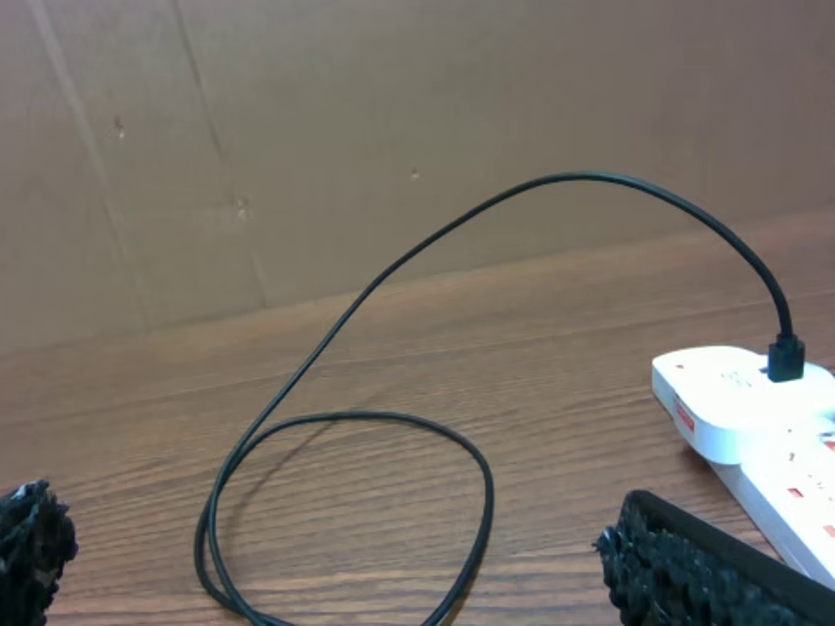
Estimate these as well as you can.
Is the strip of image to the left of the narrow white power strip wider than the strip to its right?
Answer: yes
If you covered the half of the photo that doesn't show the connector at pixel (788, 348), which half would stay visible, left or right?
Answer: right
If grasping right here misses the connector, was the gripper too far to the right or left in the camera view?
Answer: left
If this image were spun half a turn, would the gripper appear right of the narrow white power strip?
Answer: yes
